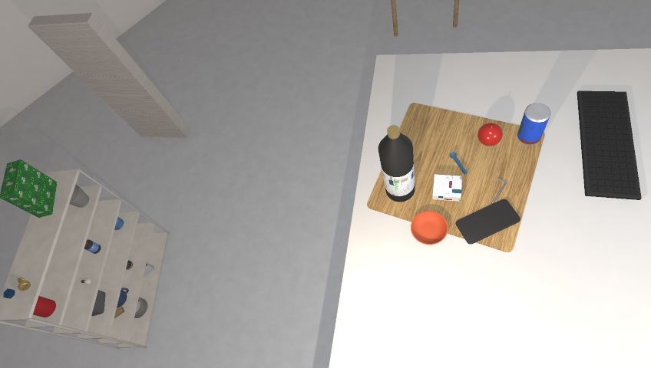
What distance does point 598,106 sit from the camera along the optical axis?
49.95 inches

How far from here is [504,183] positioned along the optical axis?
122.7 cm

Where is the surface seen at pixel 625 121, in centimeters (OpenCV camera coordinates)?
(86.4, -18.0, 122.9)

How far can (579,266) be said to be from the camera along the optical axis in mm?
1089

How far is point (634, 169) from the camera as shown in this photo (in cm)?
116.2

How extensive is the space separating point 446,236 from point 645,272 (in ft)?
1.567

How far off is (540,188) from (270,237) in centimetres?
147.6

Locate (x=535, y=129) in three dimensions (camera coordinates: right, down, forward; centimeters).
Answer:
(59.2, -15.3, 120.2)

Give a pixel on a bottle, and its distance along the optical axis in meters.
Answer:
(397, 165), 1.083 meters

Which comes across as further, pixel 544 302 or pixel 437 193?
pixel 437 193

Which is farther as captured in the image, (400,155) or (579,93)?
(579,93)

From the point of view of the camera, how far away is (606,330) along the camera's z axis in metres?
1.011

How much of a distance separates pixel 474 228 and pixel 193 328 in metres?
1.604

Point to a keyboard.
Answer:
(607, 146)

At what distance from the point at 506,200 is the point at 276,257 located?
1.363m

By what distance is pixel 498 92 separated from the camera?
4.540 ft

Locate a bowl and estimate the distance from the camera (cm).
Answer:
(429, 228), 121.1 cm

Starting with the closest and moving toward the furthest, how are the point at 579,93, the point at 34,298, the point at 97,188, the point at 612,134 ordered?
the point at 612,134 → the point at 579,93 → the point at 34,298 → the point at 97,188

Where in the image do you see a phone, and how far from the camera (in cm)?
(487, 221), 118.1 cm

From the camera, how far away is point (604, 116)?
1.250 m

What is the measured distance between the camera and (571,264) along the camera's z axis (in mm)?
1095
